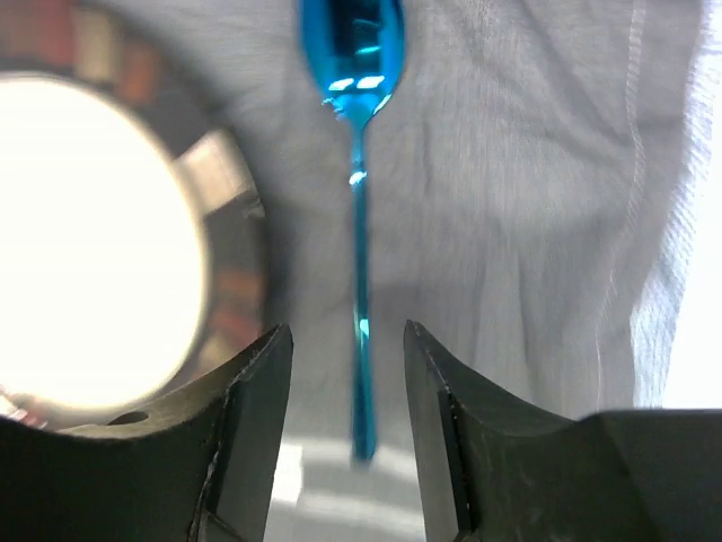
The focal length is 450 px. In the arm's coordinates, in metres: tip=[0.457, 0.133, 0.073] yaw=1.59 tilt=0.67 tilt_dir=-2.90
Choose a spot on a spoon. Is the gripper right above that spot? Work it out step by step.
Spoon: at (352, 38)
Going straight down, the gripper lands at: (368, 298)
Error right in the picture ≈ -0.002 m
Error up in the picture ≈ 0.099 m
Picture right, in the arm's axes = (cos(yaw), sin(yaw)) = (cos(1.59), sin(1.59)) = (-0.019, 1.000)
Picture up, in the arm's axes = (-sin(yaw), cos(yaw)) = (-1.000, -0.019)
Move = error right · picture right + error up · picture up = -0.002 · (-0.019, 1.000) + 0.099 · (-1.000, -0.019) = (-0.099, -0.004) m
Goal = tip + move = (0.457, 0.133) + (-0.099, -0.004) = (0.358, 0.129) m
Distance to move = √((-0.099)² + (-0.004)²) = 0.099 m
Lined up (within 0.02 m)? 0.099 ≥ 0.02, so no
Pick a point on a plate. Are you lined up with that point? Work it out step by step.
Plate: at (133, 251)
Going straight down, the gripper lands at: (368, 298)
Error right in the picture ≈ -0.108 m
Error up in the picture ≈ 0.019 m
Picture right, in the arm's axes = (cos(yaw), sin(yaw)) = (cos(1.59), sin(1.59)) = (-0.019, 1.000)
Picture up, in the arm's axes = (-sin(yaw), cos(yaw)) = (-1.000, -0.019)
Move = error right · picture right + error up · picture up = -0.108 · (-0.019, 1.000) + 0.019 · (-1.000, -0.019) = (-0.017, -0.108) m
Goal = tip + move = (0.457, 0.133) + (-0.017, -0.108) = (0.440, 0.025) m
Distance to move = √((-0.017)² + (-0.108)²) = 0.109 m
Lined up (within 0.02 m)? 0.109 ≥ 0.02, so no
